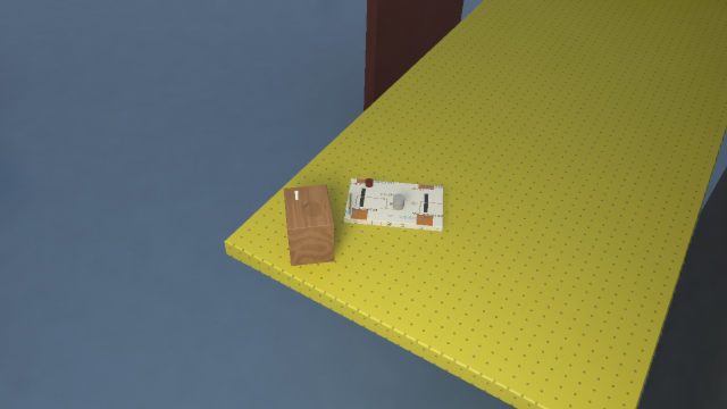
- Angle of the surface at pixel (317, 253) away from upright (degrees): 0
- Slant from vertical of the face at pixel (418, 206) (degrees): 87
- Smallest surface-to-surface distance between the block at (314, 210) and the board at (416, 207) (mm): 24
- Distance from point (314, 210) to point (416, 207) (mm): 173
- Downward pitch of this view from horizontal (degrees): 44
